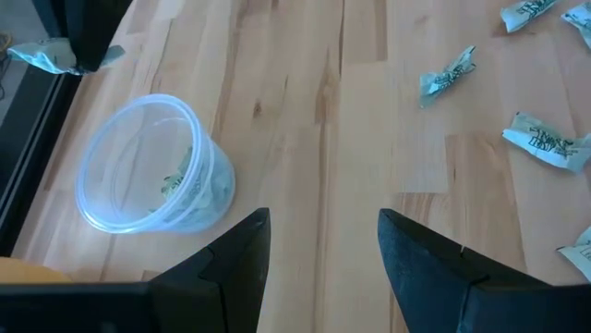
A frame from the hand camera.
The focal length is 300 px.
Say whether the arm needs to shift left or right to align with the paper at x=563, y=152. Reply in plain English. Relative to the end effector, the paper at x=563, y=152 falls on the right.
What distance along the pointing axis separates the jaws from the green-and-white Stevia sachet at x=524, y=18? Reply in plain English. Moving straight along its axis, the tool tip reaches the level of the green-and-white Stevia sachet at x=524, y=18 after 179 mm.
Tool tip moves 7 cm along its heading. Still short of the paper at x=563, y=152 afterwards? Yes
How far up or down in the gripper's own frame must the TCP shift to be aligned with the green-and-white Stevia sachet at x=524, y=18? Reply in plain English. The gripper's vertical error to the green-and-white Stevia sachet at x=524, y=18, expressed in its own frame, is 89 mm up.
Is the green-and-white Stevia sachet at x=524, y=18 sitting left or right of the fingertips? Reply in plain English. With respect to the fingers, the green-and-white Stevia sachet at x=524, y=18 is located on the right.
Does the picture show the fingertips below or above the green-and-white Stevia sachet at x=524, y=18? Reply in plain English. The fingertips appear below the green-and-white Stevia sachet at x=524, y=18 in the picture.
